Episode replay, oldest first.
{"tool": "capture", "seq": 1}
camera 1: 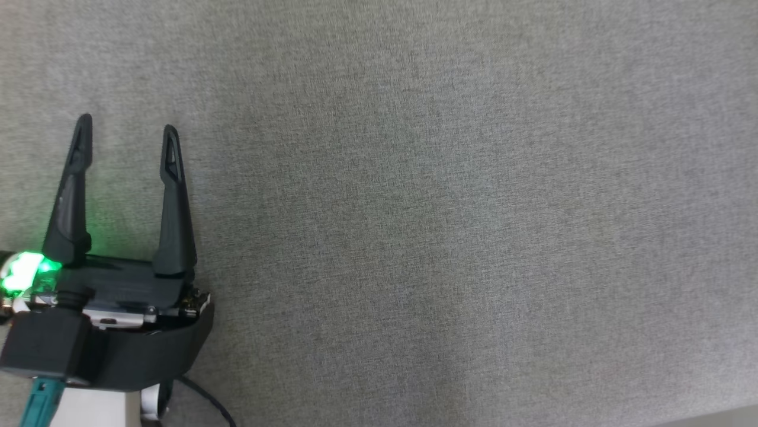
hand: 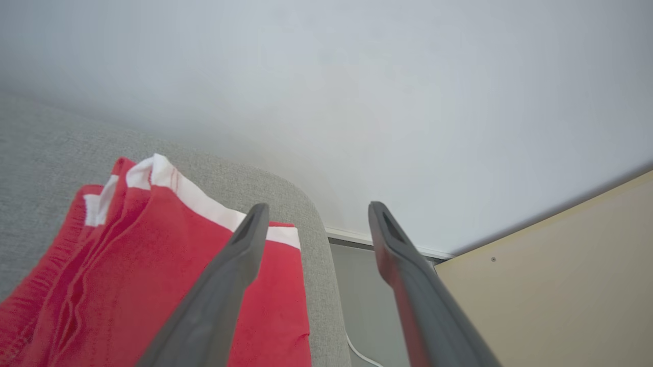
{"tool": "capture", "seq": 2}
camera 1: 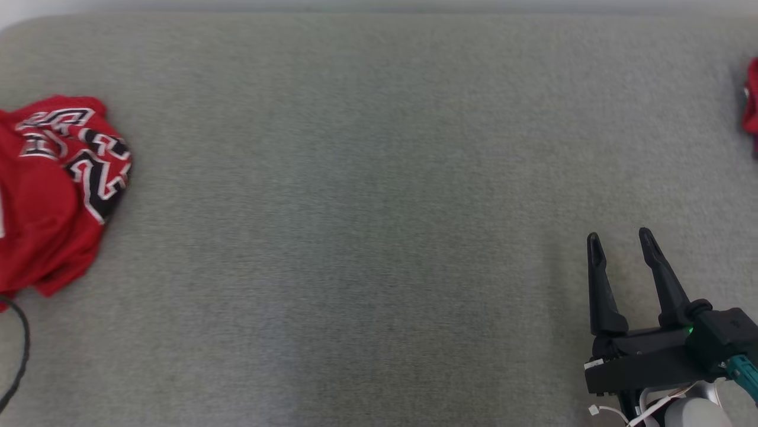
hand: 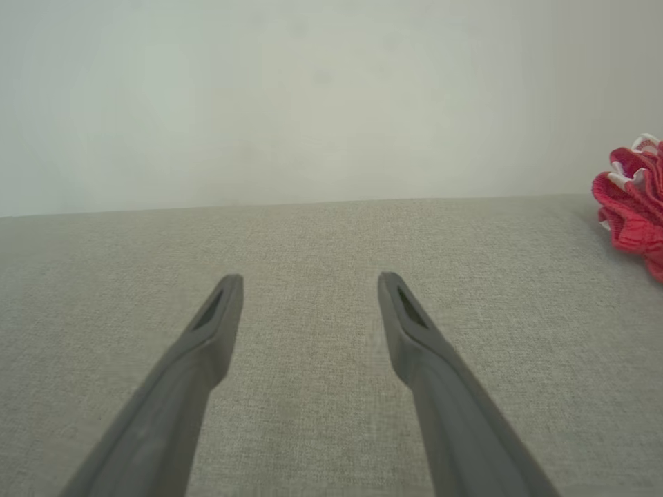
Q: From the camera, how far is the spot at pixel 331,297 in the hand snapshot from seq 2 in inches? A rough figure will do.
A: Close to 9 inches.
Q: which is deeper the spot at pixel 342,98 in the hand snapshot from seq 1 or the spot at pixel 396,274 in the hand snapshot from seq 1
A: The spot at pixel 342,98 in the hand snapshot from seq 1 is deeper.
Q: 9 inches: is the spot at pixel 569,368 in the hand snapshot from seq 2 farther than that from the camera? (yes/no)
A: No.
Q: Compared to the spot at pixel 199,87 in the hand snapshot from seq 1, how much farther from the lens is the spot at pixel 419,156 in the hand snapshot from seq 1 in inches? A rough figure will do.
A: It's 6 inches farther away.
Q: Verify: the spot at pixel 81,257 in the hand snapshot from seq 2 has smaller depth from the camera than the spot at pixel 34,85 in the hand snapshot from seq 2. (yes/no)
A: Yes.
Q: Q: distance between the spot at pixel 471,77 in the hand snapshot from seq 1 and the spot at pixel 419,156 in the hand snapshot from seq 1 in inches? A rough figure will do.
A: Roughly 6 inches.
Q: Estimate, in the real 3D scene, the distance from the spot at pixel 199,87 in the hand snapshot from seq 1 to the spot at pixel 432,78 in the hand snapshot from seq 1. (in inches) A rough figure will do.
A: My estimate is 12 inches.
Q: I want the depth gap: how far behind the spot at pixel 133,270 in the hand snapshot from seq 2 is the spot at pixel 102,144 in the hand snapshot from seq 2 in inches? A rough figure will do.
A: 10 inches farther.
